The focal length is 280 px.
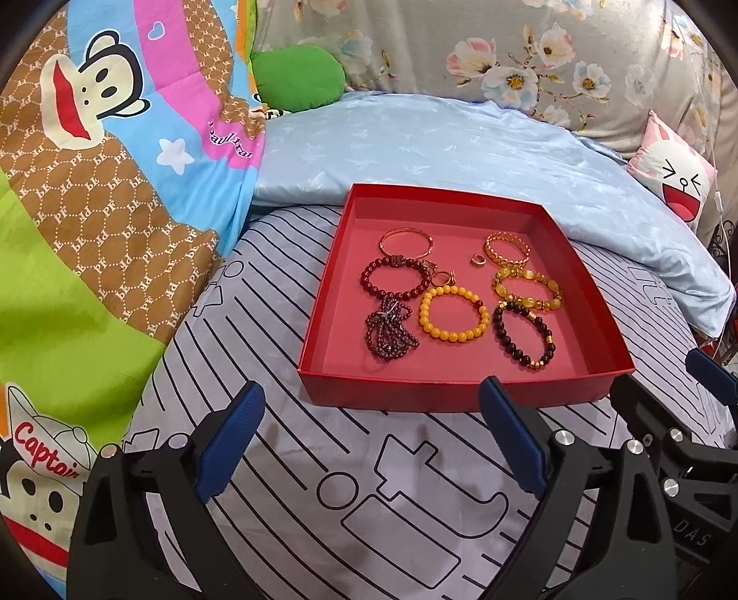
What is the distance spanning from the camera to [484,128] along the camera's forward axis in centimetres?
62.1

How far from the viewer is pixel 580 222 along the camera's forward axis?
0.305 meters

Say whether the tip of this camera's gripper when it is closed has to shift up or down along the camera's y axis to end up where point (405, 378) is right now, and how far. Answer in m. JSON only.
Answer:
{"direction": "down", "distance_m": 0.022}

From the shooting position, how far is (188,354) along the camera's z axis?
206 mm

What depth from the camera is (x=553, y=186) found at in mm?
381

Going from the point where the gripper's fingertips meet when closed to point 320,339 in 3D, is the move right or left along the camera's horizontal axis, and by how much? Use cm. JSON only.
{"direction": "left", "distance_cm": 3.4}

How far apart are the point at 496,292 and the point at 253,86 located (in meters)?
0.793

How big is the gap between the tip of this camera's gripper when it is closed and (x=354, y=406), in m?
0.061

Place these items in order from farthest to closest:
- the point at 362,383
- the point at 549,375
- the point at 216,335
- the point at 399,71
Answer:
the point at 399,71 → the point at 216,335 → the point at 549,375 → the point at 362,383

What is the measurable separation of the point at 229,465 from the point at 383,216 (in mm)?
308

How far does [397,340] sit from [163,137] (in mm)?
387

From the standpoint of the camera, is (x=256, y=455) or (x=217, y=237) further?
(x=217, y=237)

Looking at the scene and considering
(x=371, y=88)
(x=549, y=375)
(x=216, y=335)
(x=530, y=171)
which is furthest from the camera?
(x=371, y=88)

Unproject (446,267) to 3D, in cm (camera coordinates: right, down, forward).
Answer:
(7.9, -3.4, 28.3)

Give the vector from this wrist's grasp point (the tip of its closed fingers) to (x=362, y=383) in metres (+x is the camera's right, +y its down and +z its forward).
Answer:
(-0.003, 0.010, 0.018)

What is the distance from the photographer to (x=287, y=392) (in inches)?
7.51

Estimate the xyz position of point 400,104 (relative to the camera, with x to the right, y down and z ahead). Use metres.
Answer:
(0.101, -0.630, 0.754)

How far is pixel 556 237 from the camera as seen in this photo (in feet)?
0.856

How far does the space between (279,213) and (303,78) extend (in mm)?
659

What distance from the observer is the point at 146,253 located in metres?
0.247

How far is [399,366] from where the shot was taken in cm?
20.6

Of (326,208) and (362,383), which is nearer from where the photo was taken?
(362,383)

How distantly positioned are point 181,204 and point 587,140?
127.4cm

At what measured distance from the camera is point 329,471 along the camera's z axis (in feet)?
0.504

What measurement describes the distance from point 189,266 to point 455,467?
309 mm

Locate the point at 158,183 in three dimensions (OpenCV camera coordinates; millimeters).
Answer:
(-256, -142, 253)

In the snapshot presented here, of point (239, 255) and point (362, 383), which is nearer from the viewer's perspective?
point (362, 383)
